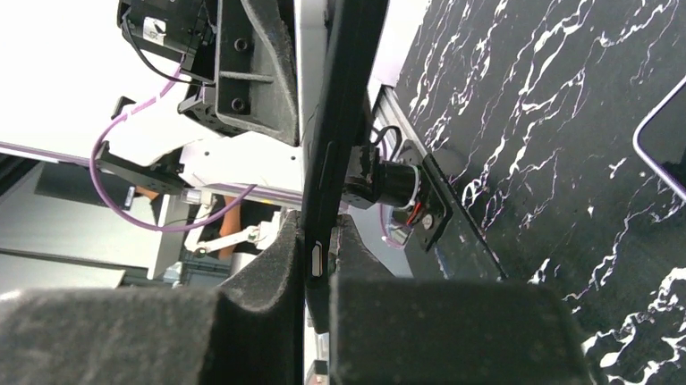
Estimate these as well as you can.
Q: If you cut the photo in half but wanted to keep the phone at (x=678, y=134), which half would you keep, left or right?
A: right
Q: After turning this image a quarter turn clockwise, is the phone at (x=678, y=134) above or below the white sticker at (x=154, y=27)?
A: below
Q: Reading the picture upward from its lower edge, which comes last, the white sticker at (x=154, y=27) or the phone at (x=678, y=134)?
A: the white sticker
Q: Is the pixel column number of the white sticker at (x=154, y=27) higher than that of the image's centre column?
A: no
